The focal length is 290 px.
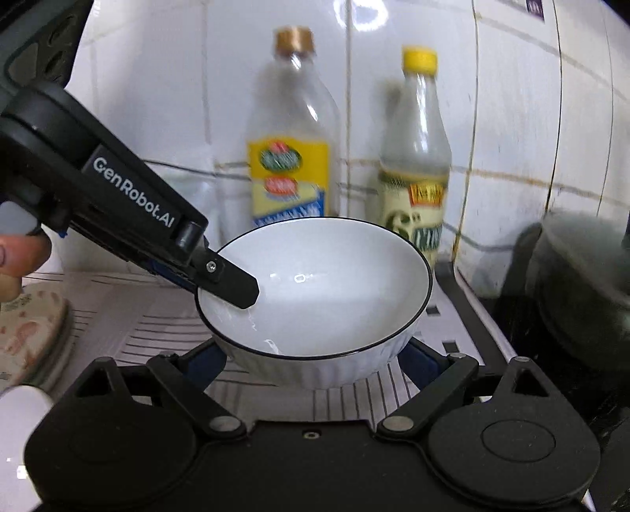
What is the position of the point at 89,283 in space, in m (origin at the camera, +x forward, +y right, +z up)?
(0.313, -0.301, -0.019)

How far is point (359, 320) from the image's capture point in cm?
15.8

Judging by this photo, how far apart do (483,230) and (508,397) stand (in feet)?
1.170

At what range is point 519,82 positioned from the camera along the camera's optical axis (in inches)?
9.20

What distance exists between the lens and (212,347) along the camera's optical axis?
0.114m

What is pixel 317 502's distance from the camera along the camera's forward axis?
3.6 centimetres

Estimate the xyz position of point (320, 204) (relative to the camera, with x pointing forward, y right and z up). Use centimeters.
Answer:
(24.0, 0.8, 5.4)

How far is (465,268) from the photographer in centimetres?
37.5

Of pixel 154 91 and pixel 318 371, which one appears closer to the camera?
pixel 318 371

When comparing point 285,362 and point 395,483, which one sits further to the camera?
point 285,362

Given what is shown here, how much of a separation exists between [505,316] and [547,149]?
24.3cm

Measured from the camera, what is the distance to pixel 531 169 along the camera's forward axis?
0.970ft

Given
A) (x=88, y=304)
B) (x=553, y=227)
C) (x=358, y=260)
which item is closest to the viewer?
(x=358, y=260)

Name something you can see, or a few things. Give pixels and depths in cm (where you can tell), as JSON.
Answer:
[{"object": "patterned dish", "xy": [28, 327]}, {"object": "bowl", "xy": [315, 292], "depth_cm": 17.6}]

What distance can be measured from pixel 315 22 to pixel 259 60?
0.072 meters

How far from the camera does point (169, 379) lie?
0.236 ft

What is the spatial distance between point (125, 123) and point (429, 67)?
334 millimetres

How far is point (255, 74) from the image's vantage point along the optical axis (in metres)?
0.250
